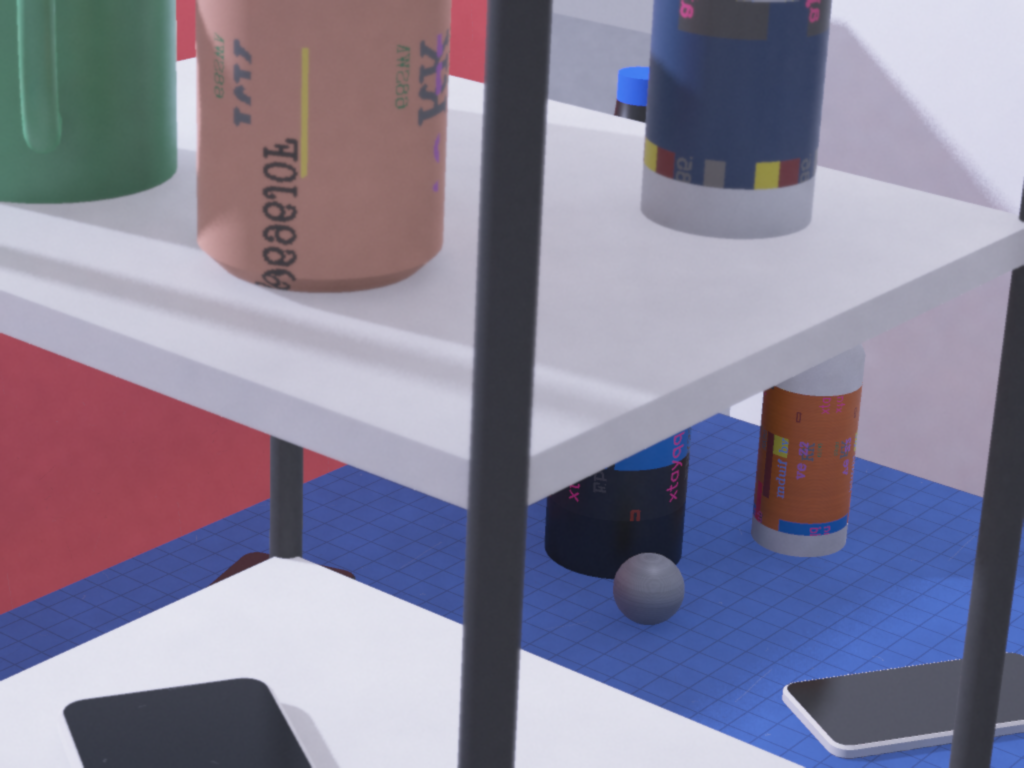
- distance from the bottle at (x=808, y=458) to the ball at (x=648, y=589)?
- 0.16 meters.
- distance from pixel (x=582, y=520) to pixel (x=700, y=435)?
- 0.25 meters.
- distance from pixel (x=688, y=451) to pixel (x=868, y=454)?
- 0.53 meters.
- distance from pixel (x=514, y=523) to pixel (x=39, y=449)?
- 0.99 meters.
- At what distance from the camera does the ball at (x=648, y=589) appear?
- 1.39 meters.
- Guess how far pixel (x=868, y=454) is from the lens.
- 1.97 meters.
